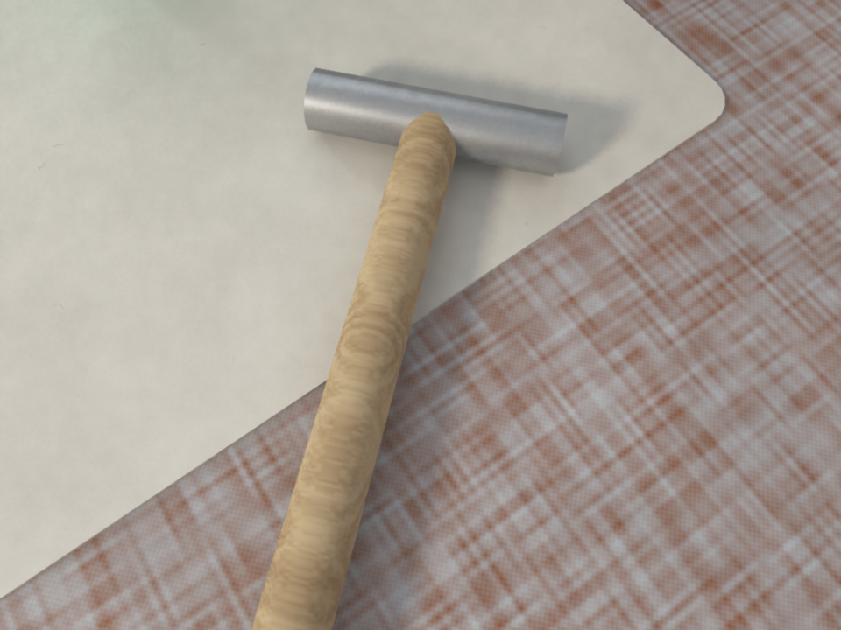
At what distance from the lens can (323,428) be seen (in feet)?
0.715

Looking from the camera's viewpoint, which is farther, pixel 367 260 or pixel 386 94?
pixel 386 94

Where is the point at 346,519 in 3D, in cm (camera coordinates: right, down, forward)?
(-2.4, 6.7, 20.9)

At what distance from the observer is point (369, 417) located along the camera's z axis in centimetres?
22.0

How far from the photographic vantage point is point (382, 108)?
26.8 cm

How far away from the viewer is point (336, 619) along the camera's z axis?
21.9cm

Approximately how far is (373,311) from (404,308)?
1.2 cm

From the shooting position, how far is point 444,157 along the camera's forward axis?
26.3 centimetres

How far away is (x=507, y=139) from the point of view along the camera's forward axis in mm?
264

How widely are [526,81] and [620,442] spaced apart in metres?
0.173

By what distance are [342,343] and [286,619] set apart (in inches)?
3.60

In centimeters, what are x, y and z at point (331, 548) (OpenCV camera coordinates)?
(-2.8, 7.4, 20.4)

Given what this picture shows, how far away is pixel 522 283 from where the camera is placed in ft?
0.875

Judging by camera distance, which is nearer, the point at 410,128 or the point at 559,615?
the point at 559,615

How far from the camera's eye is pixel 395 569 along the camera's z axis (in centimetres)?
22.5

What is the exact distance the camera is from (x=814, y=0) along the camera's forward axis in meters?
0.326

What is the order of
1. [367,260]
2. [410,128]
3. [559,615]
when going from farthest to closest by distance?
[410,128] > [367,260] > [559,615]

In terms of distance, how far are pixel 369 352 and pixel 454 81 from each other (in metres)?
0.151

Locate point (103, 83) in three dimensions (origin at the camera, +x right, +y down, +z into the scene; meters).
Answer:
(-0.151, -0.111, 0.306)

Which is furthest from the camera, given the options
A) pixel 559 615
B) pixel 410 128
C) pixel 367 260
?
pixel 410 128

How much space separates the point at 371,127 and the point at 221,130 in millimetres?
75

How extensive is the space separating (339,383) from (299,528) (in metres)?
0.049
